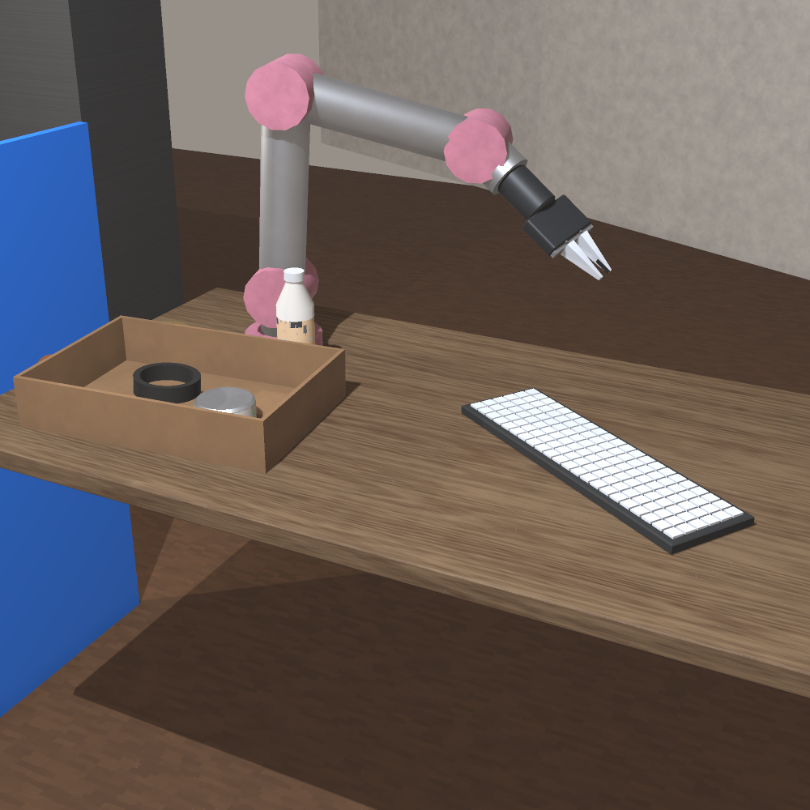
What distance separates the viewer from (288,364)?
1675mm

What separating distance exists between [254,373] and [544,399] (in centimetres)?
43.7

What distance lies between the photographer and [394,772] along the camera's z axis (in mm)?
2091

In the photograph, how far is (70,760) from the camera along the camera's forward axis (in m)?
2.111

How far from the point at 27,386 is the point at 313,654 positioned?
1.085 meters

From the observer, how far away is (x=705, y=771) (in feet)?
6.887

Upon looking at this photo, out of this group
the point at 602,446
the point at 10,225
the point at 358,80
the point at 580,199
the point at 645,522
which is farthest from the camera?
the point at 358,80

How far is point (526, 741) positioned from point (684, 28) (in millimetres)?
3672

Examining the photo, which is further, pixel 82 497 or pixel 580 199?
pixel 580 199

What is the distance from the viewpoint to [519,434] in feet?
4.983

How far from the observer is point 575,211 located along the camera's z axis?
1.712m

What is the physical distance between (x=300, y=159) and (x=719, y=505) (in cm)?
79.0

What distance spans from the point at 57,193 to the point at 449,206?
3.843 m

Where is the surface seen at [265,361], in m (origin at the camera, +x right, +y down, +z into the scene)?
(-0.209, -0.065, 1.687)

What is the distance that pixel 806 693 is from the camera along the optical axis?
1099 millimetres

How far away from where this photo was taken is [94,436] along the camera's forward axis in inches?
60.06

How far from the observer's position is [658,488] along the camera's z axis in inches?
54.60

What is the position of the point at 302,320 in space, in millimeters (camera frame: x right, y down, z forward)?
(-151, -125, 1662)

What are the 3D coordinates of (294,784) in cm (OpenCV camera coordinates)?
(-20.2, 69.3, 206.0)

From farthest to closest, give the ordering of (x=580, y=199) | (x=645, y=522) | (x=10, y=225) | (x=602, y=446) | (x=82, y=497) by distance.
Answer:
(x=580, y=199)
(x=82, y=497)
(x=10, y=225)
(x=602, y=446)
(x=645, y=522)

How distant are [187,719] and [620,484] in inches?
47.07

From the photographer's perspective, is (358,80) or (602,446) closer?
(602,446)
